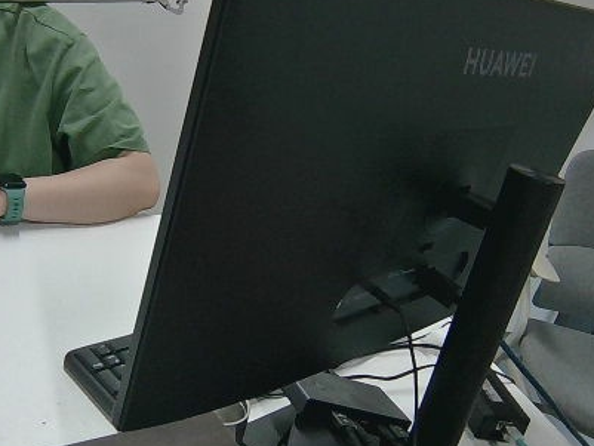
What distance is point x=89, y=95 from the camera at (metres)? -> 1.007 metres
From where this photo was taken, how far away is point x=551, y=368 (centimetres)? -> 157.3 centimetres
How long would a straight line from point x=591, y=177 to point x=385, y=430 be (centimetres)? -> 127.0 centimetres
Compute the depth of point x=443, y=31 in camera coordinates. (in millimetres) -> 448 millimetres
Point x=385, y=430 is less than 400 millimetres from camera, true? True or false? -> false
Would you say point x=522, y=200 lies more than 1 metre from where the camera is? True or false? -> false
